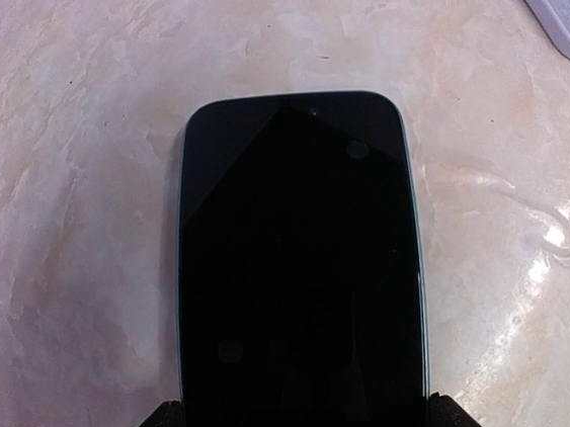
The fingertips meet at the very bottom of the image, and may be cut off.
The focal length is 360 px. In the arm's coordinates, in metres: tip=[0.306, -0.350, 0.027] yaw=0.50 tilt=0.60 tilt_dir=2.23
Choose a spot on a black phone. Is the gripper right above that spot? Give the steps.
Black phone: pixel (303, 331)
Where the gripper would land: (305, 420)
Offset right in the image ~ 0.001 m
Offset up in the image ~ 0.027 m
Image right, in the arm's axes = (cos(yaw), sin(yaw)) = (cos(0.50), sin(0.50)) = (0.878, 0.479)
Image up, in the arm's axes = (-sin(yaw), cos(yaw)) = (-0.479, 0.878)
Move = offset right * image right + offset up * image up = 0.001 * (0.878, 0.479) + 0.027 * (-0.479, 0.878) = (-0.012, 0.024) m
Target = tip + move = (0.306, -0.350) + (-0.012, 0.024) = (0.294, -0.326) m
Distance to move = sqrt((-0.012)**2 + 0.024**2) = 0.027 m
Lined up (within 0.02 m)? 0.027 >= 0.02, so no
